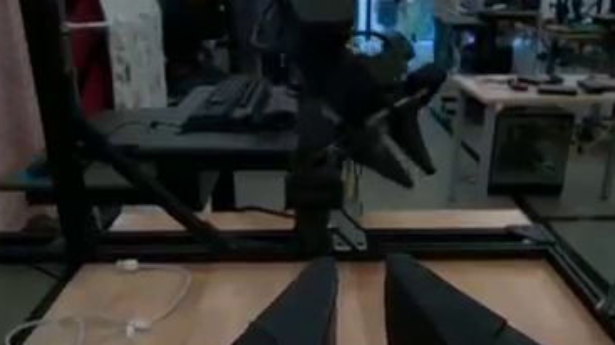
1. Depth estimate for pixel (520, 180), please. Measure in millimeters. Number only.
3150
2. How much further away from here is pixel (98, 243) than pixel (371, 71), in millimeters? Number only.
277
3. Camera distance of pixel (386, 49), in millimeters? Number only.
543
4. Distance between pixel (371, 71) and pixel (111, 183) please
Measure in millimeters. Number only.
707
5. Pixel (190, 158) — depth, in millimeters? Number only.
1044
